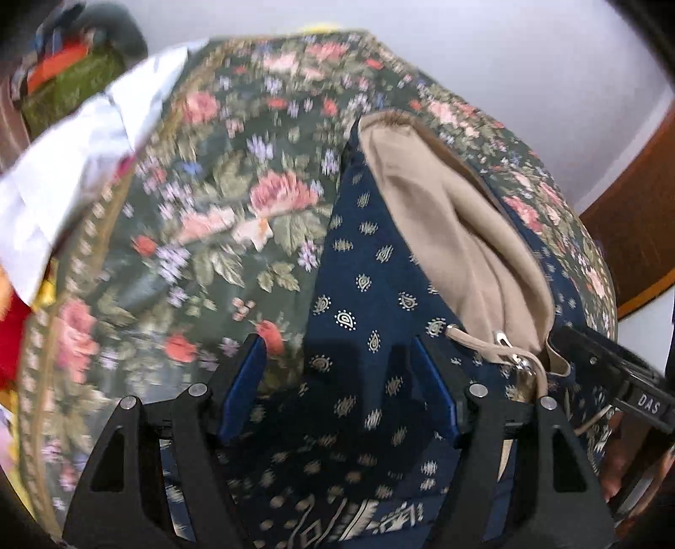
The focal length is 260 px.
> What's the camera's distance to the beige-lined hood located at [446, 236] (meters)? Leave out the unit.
0.155
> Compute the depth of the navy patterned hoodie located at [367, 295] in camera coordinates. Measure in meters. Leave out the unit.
0.144
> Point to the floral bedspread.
[220, 220]
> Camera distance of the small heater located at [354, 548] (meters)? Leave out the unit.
Not visible.
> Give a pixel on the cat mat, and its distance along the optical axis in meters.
Cat mat not found.
